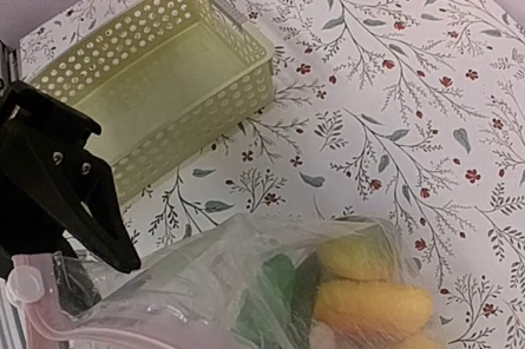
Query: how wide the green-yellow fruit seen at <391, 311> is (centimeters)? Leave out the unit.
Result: 4.3
